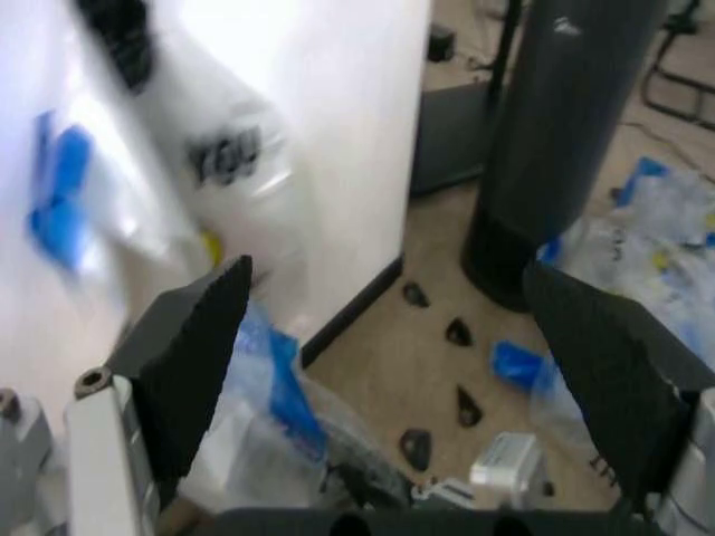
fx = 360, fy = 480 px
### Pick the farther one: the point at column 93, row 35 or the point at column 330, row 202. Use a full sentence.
Seen from the camera, of the point at column 93, row 35 and the point at column 330, row 202 the further one is the point at column 330, row 202.

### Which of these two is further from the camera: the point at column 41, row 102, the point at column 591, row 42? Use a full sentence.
Given the point at column 41, row 102 and the point at column 591, row 42, the farther one from the lens is the point at column 591, row 42.

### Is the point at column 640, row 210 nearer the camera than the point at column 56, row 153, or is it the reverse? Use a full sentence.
Of the point at column 56, row 153 and the point at column 640, row 210, the one nearer the lens is the point at column 56, row 153.

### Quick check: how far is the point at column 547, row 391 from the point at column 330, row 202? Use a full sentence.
Between the point at column 547, row 391 and the point at column 330, row 202, the distance is 484 millimeters.

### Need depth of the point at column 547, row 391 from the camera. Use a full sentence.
The range from the camera to the point at column 547, row 391 is 679 millimeters.

